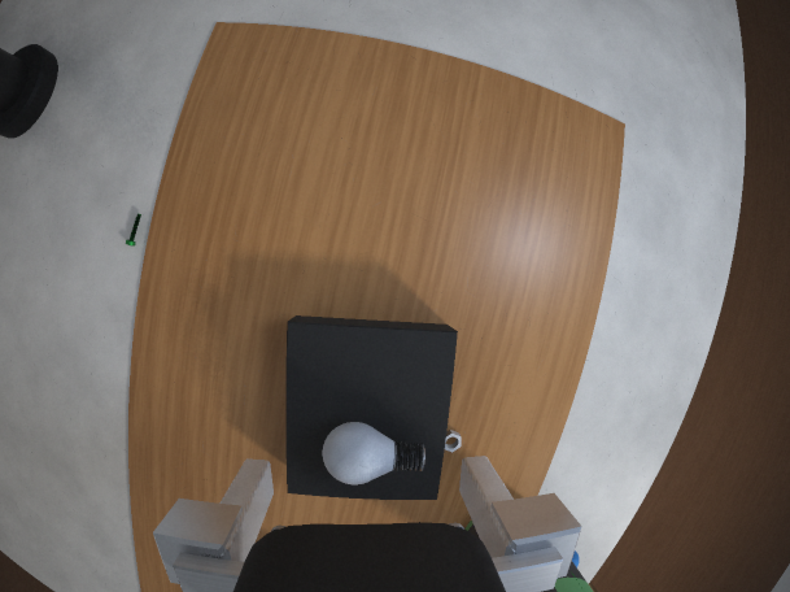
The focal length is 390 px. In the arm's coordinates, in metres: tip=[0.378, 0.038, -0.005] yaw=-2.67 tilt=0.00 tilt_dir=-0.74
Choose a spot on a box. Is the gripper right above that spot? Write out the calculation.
Box: at (370, 391)
Spot straight below the gripper: (365, 393)
Offset right in the picture ~ 0.003 m
Offset up in the picture ~ 0.002 m
Picture right, in the arm's axes = (cos(yaw), sin(yaw)) = (cos(-2.67), sin(-2.67)) = (-0.891, -0.454)
Picture up, in the arm's axes = (-sin(yaw), cos(yaw)) = (0.454, -0.891)
Move = offset right * picture right + offset up * picture up = 0.003 * (-0.891, -0.454) + 0.002 * (0.454, -0.891) = (-0.002, -0.003) m
New position = tip + move = (0.378, 0.038) + (-0.002, -0.003) = (0.376, 0.035) m
Distance to move = sqrt((-0.002)**2 + (-0.003)**2) = 0.004 m
Lined up (within 0.02 m)? 0.004 < 0.02, so yes
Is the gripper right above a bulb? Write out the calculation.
Bulb: at (367, 453)
Spot straight below the gripper: (365, 393)
Offset right in the picture ~ 0.001 m
Offset up in the picture ~ -0.022 m
Picture right, in the arm's axes = (cos(yaw), sin(yaw)) = (cos(-2.67), sin(-2.67)) = (-0.891, -0.454)
Picture up, in the arm's axes = (-sin(yaw), cos(yaw)) = (0.454, -0.891)
Move = offset right * picture right + offset up * picture up = 0.001 * (-0.891, -0.454) + (-0.022) * (0.454, -0.891) = (-0.011, 0.019) m
New position = tip + move = (0.378, 0.038) + (-0.011, 0.019) = (0.367, 0.057) m
Distance to move = sqrt((-0.011)**2 + 0.019**2) = 0.022 m
Lined up (within 0.02 m)? 0.022 >= 0.02, so no
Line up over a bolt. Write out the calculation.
Bolt: at (134, 231)
Spot straight below the gripper: (365, 393)
Offset right in the picture ~ -0.162 m
Offset up in the picture ~ 0.101 m
Picture right, in the arm's axes = (cos(yaw), sin(yaw)) = (cos(-2.67), sin(-2.67)) = (-0.891, -0.454)
Picture up, in the arm's axes = (-sin(yaw), cos(yaw)) = (0.454, -0.891)
Move = offset right * picture right + offset up * picture up = -0.162 * (-0.891, -0.454) + 0.101 * (0.454, -0.891) = (0.190, -0.016) m
New position = tip + move = (0.378, 0.038) + (0.190, -0.016) = (0.568, 0.022) m
Distance to move = sqrt(0.190**2 + (-0.016)**2) = 0.191 m
Lined up already (within 0.02 m)? 0.191 >= 0.02, so no
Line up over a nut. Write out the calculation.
Nut: at (457, 442)
Spot straight below the gripper: (365, 393)
Offset right in the picture ~ 0.063 m
Offset up in the picture ~ -0.046 m
Picture right, in the arm's axes = (cos(yaw), sin(yaw)) = (cos(-2.67), sin(-2.67)) = (-0.891, -0.454)
Picture up, in the arm's axes = (-sin(yaw), cos(yaw)) = (0.454, -0.891)
Move = offset right * picture right + offset up * picture up = 0.063 * (-0.891, -0.454) + (-0.046) * (0.454, -0.891) = (-0.077, 0.012) m
New position = tip + move = (0.378, 0.038) + (-0.077, 0.012) = (0.301, 0.050) m
Distance to move = sqrt((-0.077)**2 + 0.012**2) = 0.078 m
Lined up already (within 0.02 m)? 0.078 >= 0.02, so no
